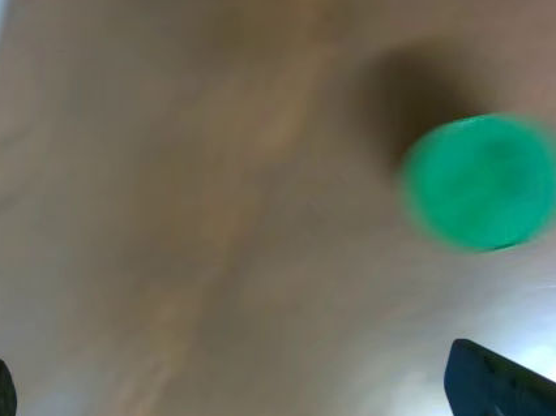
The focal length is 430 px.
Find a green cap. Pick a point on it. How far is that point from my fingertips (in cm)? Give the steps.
Where the fingertips would meet: pixel (218, 384), depth ≈ 9.5 cm
Green cap: pixel (486, 171), depth ≈ 19.5 cm
Ahead = object depth − fingertip depth = 19.5 − 9.5 = 10.0 cm
Right of the fingertips ≈ 12.4 cm
Down from the fingertips ≈ -6.2 cm
Straight-line distance = √(ahead² + right² + down²) = √(10.0² + 12.4² + (-6.2)²) = 17.1 cm
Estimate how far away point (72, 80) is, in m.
0.400
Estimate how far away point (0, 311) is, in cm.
49.0
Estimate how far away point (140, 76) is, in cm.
36.9
